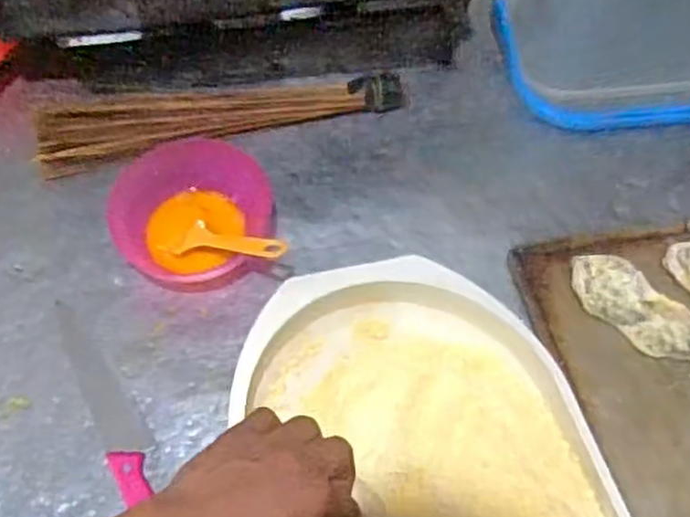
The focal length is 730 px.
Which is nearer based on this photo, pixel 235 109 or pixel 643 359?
pixel 643 359

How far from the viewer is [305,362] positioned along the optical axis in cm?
58.8

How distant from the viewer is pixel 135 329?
610 millimetres

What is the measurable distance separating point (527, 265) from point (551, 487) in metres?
0.203

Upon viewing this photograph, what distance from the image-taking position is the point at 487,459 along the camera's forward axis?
0.537 metres

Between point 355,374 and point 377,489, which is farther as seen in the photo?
point 355,374

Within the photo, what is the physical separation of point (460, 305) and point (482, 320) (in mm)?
20

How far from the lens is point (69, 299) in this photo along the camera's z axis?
0.638 m

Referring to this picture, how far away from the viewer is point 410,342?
0.600 meters

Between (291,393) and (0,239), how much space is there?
1.151ft

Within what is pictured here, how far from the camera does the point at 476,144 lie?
2.386ft

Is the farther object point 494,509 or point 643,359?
point 643,359

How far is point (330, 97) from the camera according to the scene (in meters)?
0.722

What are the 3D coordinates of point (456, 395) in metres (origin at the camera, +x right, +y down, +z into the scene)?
(0.081, 0.104, 0.566)

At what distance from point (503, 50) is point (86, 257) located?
47.1 centimetres

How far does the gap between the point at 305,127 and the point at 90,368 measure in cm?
31.0

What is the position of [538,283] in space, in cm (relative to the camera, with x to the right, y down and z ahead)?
(16.0, 2.1, 64.6)

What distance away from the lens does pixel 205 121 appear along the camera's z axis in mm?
685

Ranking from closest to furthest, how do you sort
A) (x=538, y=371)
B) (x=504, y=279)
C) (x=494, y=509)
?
(x=494, y=509)
(x=538, y=371)
(x=504, y=279)

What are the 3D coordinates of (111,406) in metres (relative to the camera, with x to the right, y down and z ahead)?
(-0.191, 0.122, 0.574)

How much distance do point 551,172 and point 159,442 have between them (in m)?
0.427

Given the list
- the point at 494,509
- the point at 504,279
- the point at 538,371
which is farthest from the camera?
the point at 504,279

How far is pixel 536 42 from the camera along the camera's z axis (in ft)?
2.367
